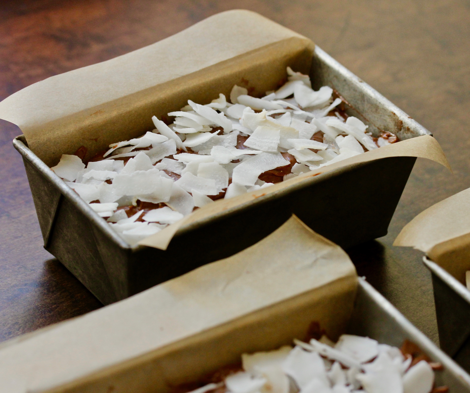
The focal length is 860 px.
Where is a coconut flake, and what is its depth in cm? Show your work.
Location: (329, 353)
Edges: (295, 339), (361, 367)
Size in pixels = √((361 − 295)² + (367 − 339)²) = 72 px
Real size ≈ 2.4 cm
Distance from the camera = focal length × real size / size in pixels = 860 × 2.4 / 72 = 28.7 cm
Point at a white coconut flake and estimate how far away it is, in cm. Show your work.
Location: (138, 182)
Edges: (113, 185), (167, 179)
Size in pixels = √((167 − 113)² + (185 − 179)²) = 54 px
Real size ≈ 2.3 cm
Distance from the camera = focal length × real size / size in pixels = 860 × 2.3 / 54 = 36.6 cm
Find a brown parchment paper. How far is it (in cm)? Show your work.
Location: (385, 151)
Edges: (138, 243), (435, 140)
Size in pixels = √((435 − 138)² + (243 − 140)²) = 314 px
Real size ≈ 12.7 cm
Distance from the camera = focal length × real size / size in pixels = 860 × 12.7 / 314 = 34.8 cm
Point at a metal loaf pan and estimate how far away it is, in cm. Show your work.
Location: (238, 222)
Edges: (52, 253), (427, 131)
Size in pixels = √((427 − 52)² + (253 − 131)²) = 394 px
Real size ≈ 16.0 cm
Distance from the camera = focal length × real size / size in pixels = 860 × 16.0 / 394 = 34.9 cm
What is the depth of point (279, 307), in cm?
28.6
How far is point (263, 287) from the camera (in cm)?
29.0
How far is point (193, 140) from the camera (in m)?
0.39
